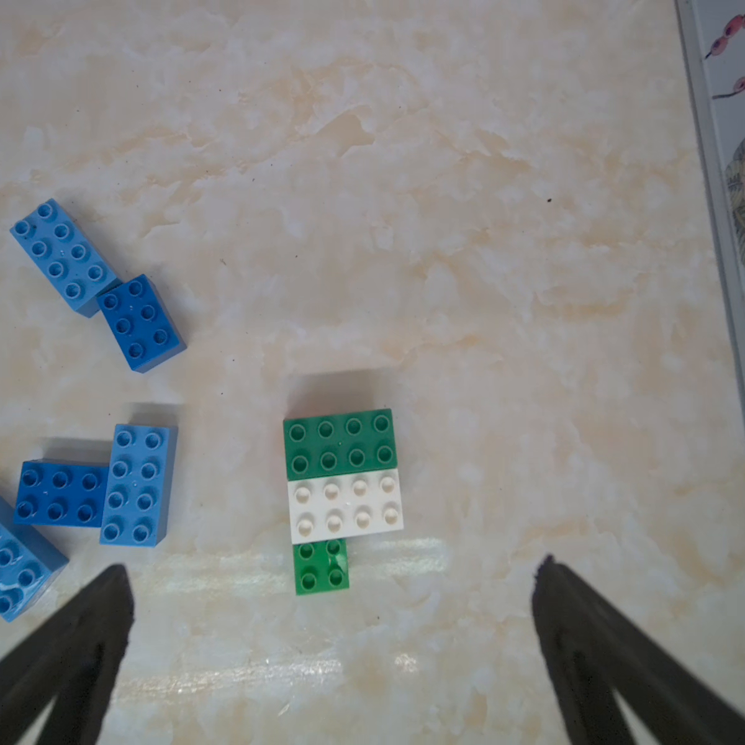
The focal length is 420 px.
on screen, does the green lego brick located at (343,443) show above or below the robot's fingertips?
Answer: Above.
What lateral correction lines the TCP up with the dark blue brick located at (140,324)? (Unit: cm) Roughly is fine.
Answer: 12 centimetres to the left.
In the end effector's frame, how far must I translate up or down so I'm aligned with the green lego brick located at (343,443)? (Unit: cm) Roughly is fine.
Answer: 6 centimetres down.
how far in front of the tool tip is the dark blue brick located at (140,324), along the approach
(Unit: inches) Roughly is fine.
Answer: Approximately 7 inches.
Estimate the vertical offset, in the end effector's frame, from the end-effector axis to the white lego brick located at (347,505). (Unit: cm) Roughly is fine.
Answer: 9 centimetres down.
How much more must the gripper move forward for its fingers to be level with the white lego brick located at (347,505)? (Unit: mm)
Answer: Approximately 115 millimetres.
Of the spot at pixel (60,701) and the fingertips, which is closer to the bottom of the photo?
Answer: The spot at pixel (60,701).
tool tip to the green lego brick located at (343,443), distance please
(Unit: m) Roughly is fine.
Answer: Approximately 0.15 metres.
